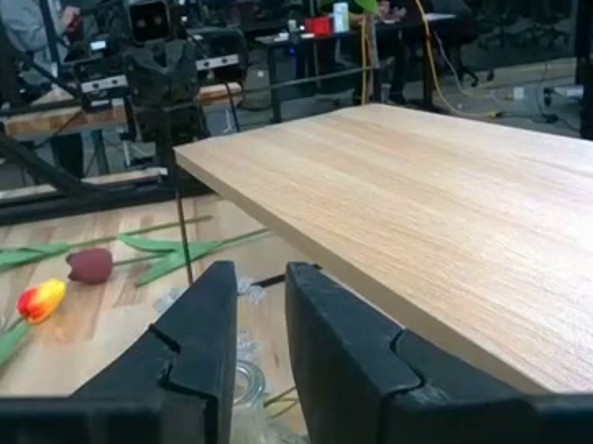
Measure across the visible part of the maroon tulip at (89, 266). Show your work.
True size ≈ 4.1 cm
Opposite edges: (71, 266), (112, 266)
Size in pixels = 112 − 71 = 41 px
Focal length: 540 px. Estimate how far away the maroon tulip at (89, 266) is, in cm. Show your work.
Distance from the camera = focal length × true size ÷ size in pixels = 540 × 4.1 ÷ 41 = 54.0 cm
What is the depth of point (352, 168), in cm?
34.2
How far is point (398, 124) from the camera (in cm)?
41.9
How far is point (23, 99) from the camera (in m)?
2.039
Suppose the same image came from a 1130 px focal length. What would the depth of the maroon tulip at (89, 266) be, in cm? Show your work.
Distance from the camera = focal length × true size ÷ size in pixels = 1130 × 4.1 ÷ 41 = 113.0 cm
